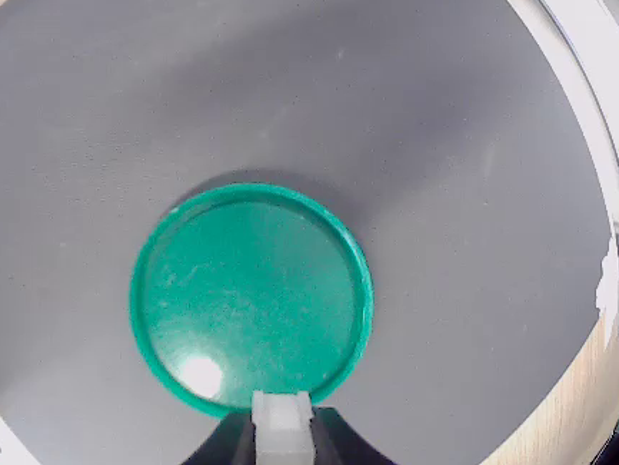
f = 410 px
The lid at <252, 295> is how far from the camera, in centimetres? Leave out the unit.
14.0

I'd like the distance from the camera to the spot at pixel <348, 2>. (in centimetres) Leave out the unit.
15.5

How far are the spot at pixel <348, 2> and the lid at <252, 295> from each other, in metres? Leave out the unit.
0.133

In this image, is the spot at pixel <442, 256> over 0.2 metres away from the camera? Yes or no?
no

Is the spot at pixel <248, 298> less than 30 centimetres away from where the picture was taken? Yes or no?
yes

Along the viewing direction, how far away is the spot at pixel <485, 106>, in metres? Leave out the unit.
0.168

